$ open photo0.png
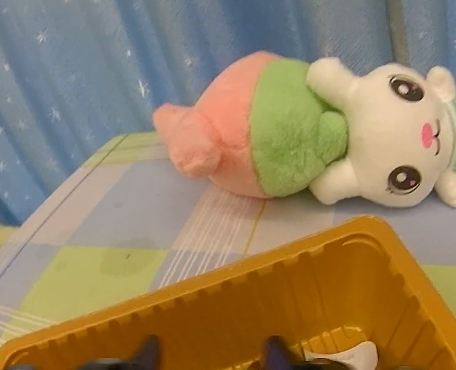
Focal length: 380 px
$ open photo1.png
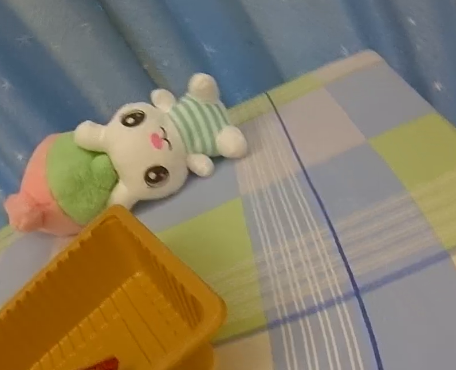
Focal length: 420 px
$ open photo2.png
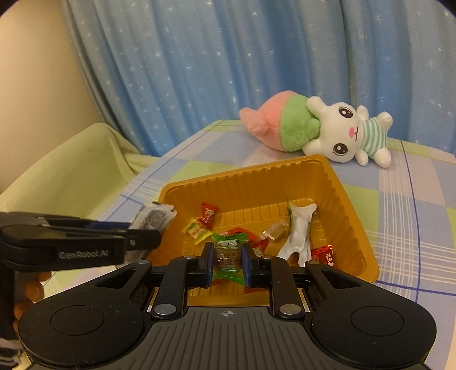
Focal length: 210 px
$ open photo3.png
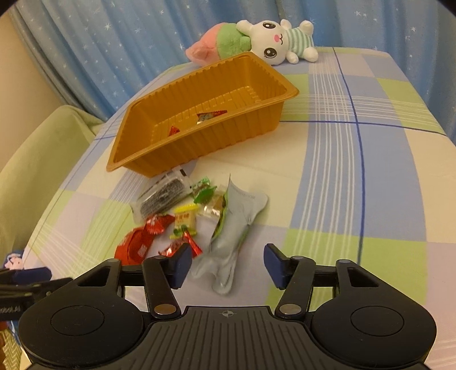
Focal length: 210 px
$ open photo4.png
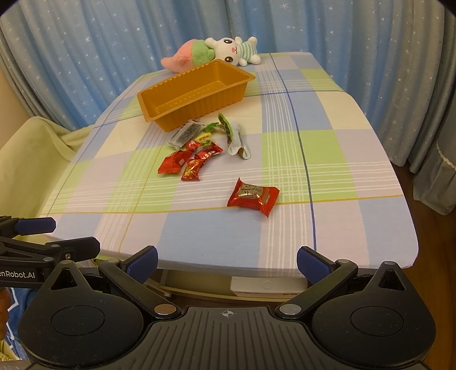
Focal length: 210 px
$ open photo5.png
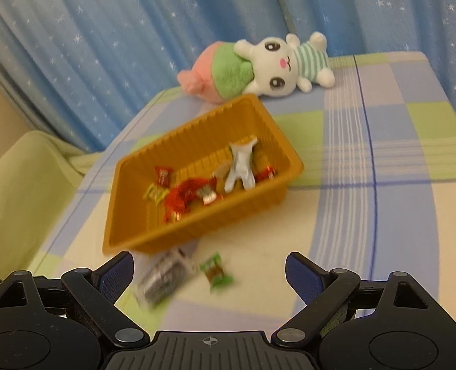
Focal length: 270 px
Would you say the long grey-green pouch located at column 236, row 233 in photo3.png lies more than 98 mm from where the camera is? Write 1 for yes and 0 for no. 1
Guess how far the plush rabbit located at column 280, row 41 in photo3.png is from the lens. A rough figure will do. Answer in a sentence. The plush rabbit located at column 280, row 41 in photo3.png appears at a camera distance of 383 mm.
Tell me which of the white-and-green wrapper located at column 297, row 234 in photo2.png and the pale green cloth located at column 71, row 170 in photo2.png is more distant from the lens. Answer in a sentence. Of the white-and-green wrapper located at column 297, row 234 in photo2.png and the pale green cloth located at column 71, row 170 in photo2.png, the one sitting further away is the pale green cloth.
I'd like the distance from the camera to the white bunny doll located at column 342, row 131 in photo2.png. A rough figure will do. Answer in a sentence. Along the camera's viewing axis, the white bunny doll located at column 342, row 131 in photo2.png is 346 mm out.
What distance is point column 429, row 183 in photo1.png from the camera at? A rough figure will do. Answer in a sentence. Judging by eye, point column 429, row 183 in photo1.png is 345 mm from the camera.
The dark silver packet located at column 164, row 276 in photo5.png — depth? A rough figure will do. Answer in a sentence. The camera is separated from the dark silver packet located at column 164, row 276 in photo5.png by 318 mm.
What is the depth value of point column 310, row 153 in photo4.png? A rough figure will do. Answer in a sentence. The range from the camera to point column 310, row 153 in photo4.png is 355 mm.
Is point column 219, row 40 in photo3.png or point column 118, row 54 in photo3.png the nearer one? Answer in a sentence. Checking point column 219, row 40 in photo3.png against point column 118, row 54 in photo3.png, the one with less depth is point column 219, row 40 in photo3.png.
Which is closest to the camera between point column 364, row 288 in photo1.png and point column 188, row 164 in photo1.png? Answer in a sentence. In the depth comparison of point column 364, row 288 in photo1.png and point column 188, row 164 in photo1.png, the closer one is point column 364, row 288 in photo1.png.
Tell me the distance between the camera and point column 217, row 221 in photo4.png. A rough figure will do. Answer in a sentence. Point column 217, row 221 in photo4.png lies at roughly 309 mm from the camera.
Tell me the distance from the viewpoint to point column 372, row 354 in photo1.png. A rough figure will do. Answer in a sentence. Point column 372, row 354 in photo1.png lies at roughly 253 mm from the camera.
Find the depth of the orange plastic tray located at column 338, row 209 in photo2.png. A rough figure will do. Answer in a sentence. Measured from the camera, the orange plastic tray located at column 338, row 209 in photo2.png is 241 mm away.
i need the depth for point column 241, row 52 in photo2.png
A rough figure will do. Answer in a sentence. The range from the camera to point column 241, row 52 in photo2.png is 579 mm.
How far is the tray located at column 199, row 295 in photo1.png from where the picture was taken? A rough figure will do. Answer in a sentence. Along the camera's viewing axis, the tray located at column 199, row 295 in photo1.png is 276 mm out.
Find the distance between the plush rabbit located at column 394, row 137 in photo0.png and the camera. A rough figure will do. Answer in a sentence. The camera sees the plush rabbit located at column 394, row 137 in photo0.png at a depth of 283 mm.
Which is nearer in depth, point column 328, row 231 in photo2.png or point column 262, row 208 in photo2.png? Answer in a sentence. Between point column 328, row 231 in photo2.png and point column 262, row 208 in photo2.png, the one that comes first in depth is point column 328, row 231 in photo2.png.
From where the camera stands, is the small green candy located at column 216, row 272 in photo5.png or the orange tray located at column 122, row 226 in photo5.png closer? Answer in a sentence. Comparing how far the small green candy located at column 216, row 272 in photo5.png and the orange tray located at column 122, row 226 in photo5.png are from the camera, the nearer is the small green candy.
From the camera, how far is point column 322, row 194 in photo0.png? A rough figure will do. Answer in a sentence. The camera's distance to point column 322, row 194 in photo0.png comes out to 333 mm.
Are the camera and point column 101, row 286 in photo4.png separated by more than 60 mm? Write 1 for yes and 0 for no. 1
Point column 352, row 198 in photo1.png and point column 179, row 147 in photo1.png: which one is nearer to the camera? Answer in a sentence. In the depth comparison of point column 352, row 198 in photo1.png and point column 179, row 147 in photo1.png, the closer one is point column 352, row 198 in photo1.png.
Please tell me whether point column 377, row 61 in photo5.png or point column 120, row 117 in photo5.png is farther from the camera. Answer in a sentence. When point column 377, row 61 in photo5.png and point column 120, row 117 in photo5.png are compared by camera distance, the farther is point column 120, row 117 in photo5.png.
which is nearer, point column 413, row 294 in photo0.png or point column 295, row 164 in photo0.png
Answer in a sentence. Of point column 413, row 294 in photo0.png and point column 295, row 164 in photo0.png, nearest the camera position is point column 413, row 294 in photo0.png.
